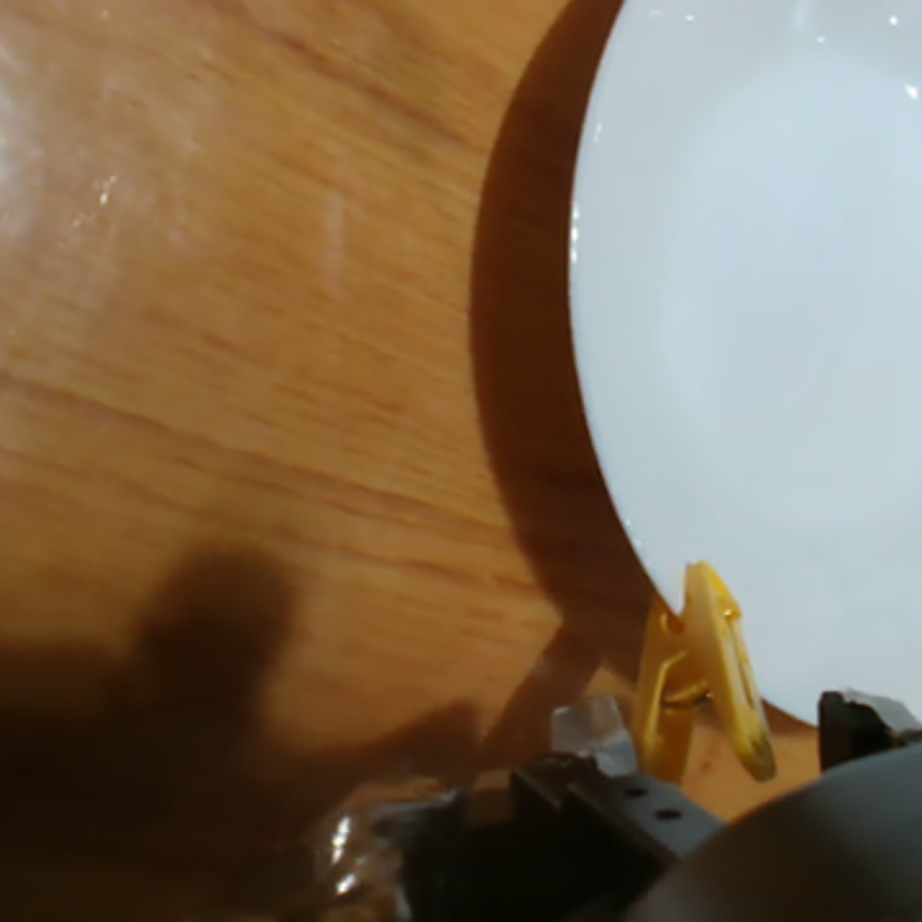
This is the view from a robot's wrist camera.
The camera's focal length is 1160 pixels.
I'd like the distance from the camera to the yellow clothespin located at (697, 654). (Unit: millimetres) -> roughly 215 mm
